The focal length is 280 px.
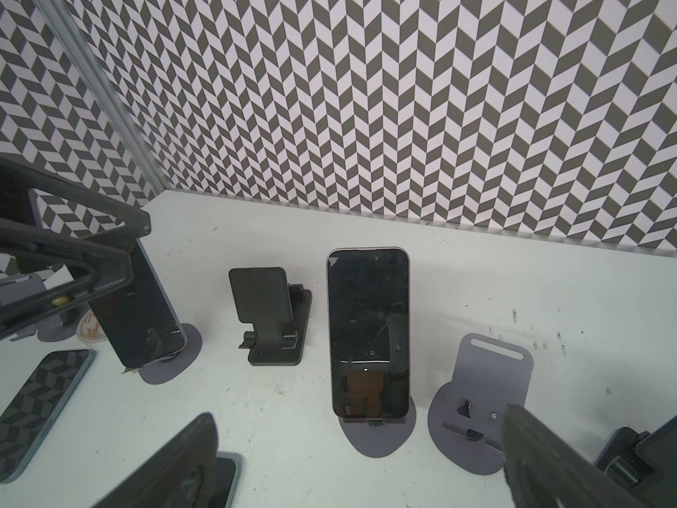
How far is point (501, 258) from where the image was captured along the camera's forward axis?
0.43 m

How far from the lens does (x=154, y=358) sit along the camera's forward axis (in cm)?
33.9

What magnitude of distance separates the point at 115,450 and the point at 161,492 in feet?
1.18

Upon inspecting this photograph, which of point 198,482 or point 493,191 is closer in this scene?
point 198,482

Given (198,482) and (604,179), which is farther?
(604,179)

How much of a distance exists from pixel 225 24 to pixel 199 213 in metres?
0.33

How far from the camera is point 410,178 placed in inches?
19.89

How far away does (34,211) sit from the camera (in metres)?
0.18

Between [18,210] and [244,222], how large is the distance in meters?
0.42

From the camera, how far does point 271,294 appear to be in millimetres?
325

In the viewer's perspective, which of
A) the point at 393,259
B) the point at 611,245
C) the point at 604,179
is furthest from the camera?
the point at 611,245

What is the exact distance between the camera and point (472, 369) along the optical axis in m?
0.24

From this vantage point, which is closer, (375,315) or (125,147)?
(375,315)

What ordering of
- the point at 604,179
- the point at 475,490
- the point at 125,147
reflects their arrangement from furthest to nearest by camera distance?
the point at 125,147, the point at 604,179, the point at 475,490

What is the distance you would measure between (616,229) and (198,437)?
1.945 ft

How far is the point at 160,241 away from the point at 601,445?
0.72m

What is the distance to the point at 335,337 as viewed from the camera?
9.42 inches

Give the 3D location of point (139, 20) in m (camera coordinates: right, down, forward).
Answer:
(-0.337, -0.369, 0.509)

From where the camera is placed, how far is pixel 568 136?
0.38 m

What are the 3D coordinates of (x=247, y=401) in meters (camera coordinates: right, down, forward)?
(-0.108, 0.166, 0.335)

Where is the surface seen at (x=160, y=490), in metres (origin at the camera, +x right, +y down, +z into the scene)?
(-0.041, 0.051, 0.065)

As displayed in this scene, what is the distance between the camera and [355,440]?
0.29 m

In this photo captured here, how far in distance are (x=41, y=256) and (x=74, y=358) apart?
38.9 centimetres
